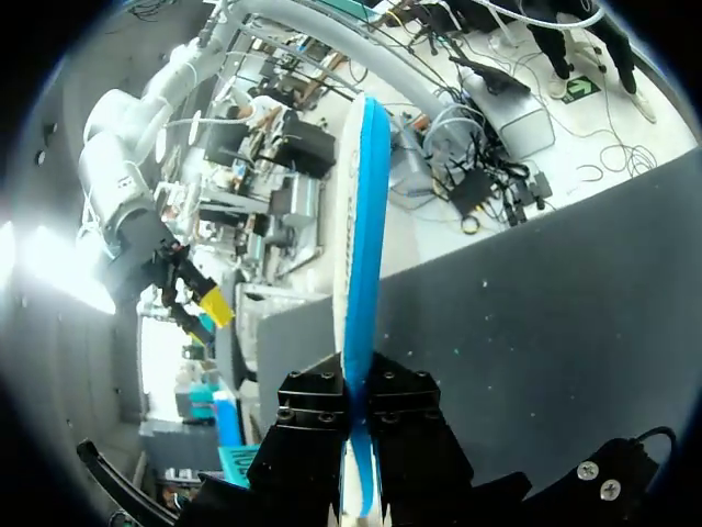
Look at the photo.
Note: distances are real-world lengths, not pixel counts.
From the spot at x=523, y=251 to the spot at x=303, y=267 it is 2.07 m.
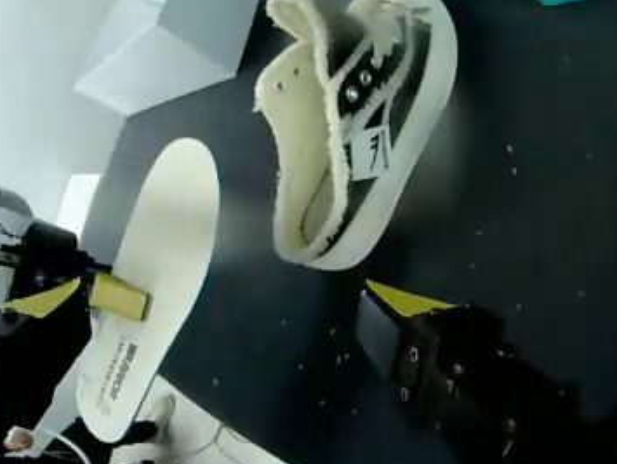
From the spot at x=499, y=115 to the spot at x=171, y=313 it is 0.27 m.
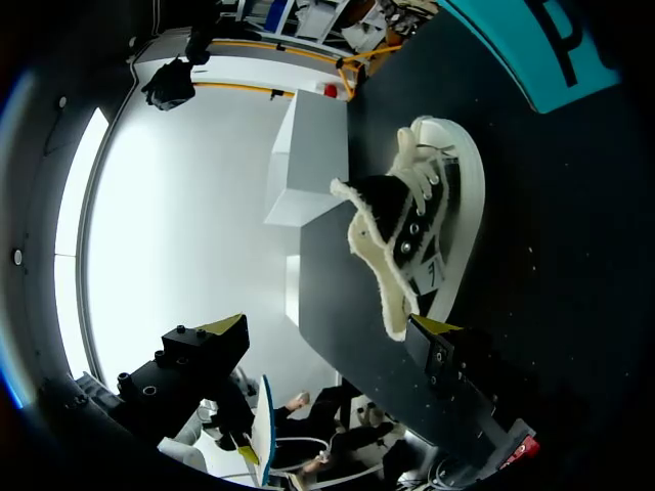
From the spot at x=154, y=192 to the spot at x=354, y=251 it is 1.73 m.
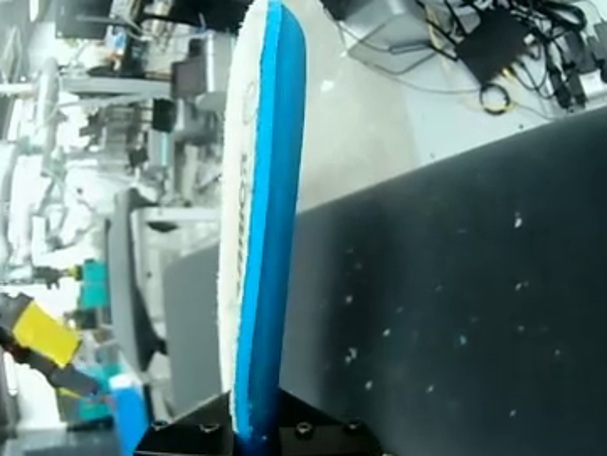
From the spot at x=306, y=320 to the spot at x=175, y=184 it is 3.04 m.
